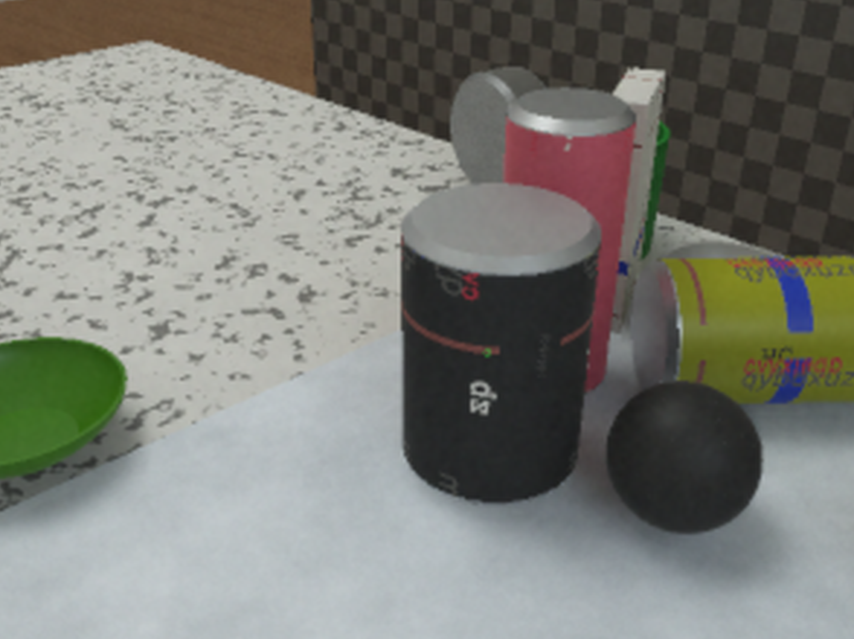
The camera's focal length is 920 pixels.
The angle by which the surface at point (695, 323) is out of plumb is 37 degrees.
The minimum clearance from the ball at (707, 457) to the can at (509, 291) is 1.3cm.
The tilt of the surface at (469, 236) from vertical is 89 degrees.
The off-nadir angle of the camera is 60 degrees.
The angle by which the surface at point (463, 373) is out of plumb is 0 degrees.
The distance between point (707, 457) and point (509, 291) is 9.0cm.
